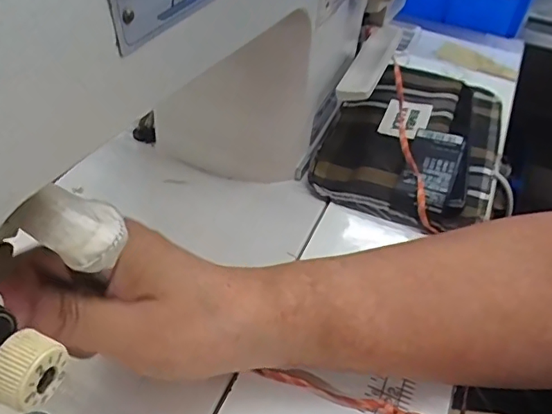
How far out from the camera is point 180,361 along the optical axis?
0.218 metres

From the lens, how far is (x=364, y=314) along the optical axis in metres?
0.247

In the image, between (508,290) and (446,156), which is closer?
(508,290)

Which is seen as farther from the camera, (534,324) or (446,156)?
(446,156)

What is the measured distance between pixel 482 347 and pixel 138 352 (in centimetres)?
16.2

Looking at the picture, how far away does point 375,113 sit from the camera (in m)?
0.441

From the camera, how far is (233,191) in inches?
15.22

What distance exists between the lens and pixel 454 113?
44.2 centimetres

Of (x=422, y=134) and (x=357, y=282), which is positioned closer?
(x=357, y=282)

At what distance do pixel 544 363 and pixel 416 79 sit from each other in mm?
288

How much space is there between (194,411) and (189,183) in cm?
17.4

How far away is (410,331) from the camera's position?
0.253 metres

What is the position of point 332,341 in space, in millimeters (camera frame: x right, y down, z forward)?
(25, 61, 243)

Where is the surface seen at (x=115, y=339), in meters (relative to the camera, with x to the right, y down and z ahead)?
(-0.062, 0.051, 0.207)

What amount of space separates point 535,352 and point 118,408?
0.674 ft

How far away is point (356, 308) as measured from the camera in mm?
246

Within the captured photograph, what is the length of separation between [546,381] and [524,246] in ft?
0.229

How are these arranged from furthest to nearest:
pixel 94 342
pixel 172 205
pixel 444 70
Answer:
1. pixel 444 70
2. pixel 172 205
3. pixel 94 342

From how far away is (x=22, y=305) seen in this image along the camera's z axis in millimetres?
192

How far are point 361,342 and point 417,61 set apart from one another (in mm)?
361

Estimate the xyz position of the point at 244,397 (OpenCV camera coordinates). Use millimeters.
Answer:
(-16, 96, 271)

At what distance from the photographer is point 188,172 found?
0.391 metres

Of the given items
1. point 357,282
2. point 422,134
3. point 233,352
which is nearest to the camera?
point 233,352
